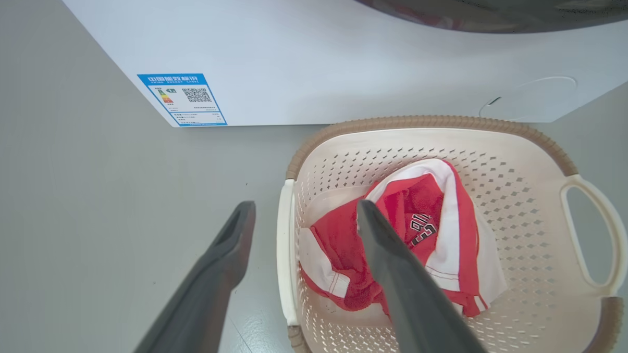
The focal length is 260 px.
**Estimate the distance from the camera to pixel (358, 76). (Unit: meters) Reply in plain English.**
In this image, the depth of pixel (358, 76) is roughly 0.262 metres.

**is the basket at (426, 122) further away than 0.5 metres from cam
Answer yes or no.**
no

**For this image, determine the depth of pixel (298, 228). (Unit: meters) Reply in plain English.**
The camera's distance to pixel (298, 228) comes out to 0.269 metres.

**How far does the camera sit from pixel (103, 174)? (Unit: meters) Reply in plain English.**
The distance from the camera to pixel (103, 174) is 0.360 metres.

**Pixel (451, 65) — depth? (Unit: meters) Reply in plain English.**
From where the picture was taken, pixel (451, 65) is about 0.248 metres away.

